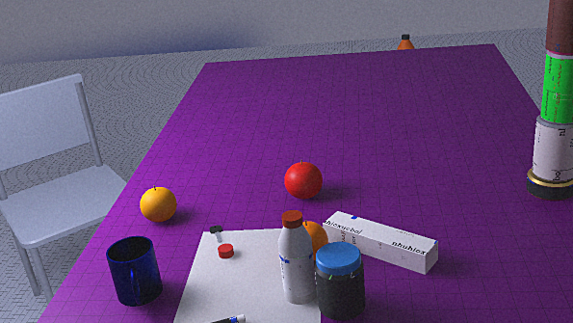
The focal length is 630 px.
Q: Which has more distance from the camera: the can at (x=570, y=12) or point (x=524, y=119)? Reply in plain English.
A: Point (x=524, y=119) is farther.
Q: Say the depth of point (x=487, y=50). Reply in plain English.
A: Point (x=487, y=50) sits about 1.90 metres away.
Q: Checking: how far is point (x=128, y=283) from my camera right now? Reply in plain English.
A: It's roughly 0.96 metres from the lens.
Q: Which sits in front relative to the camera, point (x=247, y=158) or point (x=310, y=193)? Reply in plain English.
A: Point (x=310, y=193) is in front.
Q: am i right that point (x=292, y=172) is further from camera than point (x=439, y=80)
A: No
